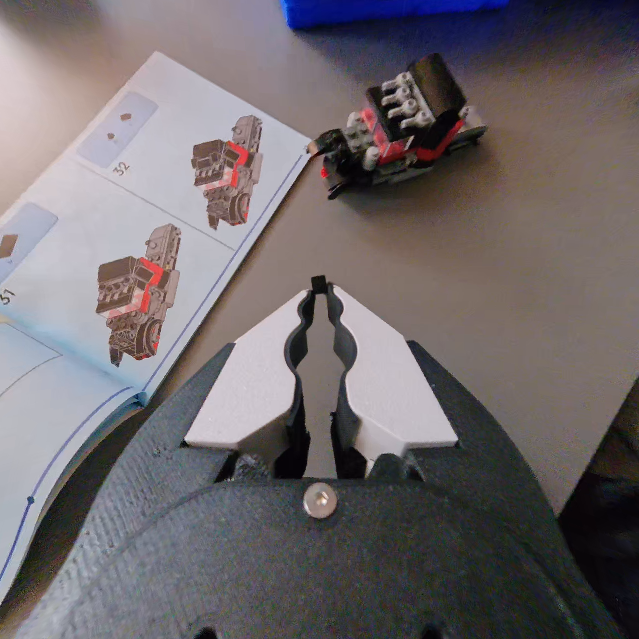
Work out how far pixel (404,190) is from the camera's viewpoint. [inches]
Around 7.4 in.
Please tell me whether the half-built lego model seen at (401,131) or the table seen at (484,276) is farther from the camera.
The table, it's more distant.
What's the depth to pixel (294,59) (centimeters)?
Around 19.4 cm.
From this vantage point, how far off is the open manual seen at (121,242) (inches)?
Maybe 6.2 in.
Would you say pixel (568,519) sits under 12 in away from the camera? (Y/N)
Y
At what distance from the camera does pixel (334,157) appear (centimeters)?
It's roughly 15.3 cm from the lens.
